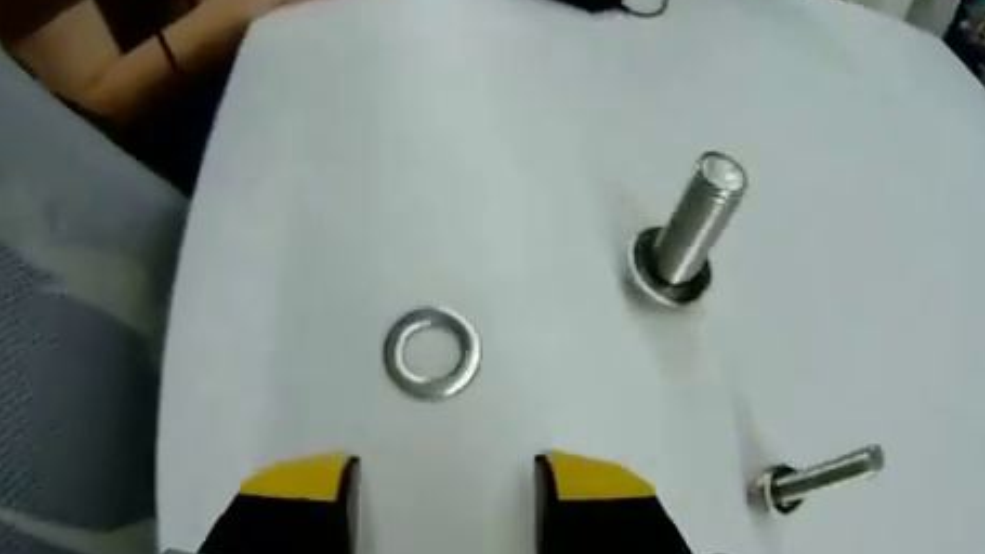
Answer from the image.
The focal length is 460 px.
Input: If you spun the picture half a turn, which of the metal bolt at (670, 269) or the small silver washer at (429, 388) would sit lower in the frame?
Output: the metal bolt
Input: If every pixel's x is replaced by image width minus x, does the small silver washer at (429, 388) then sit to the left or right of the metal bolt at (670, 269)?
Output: right
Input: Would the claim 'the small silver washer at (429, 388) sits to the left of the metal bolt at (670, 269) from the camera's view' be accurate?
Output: yes
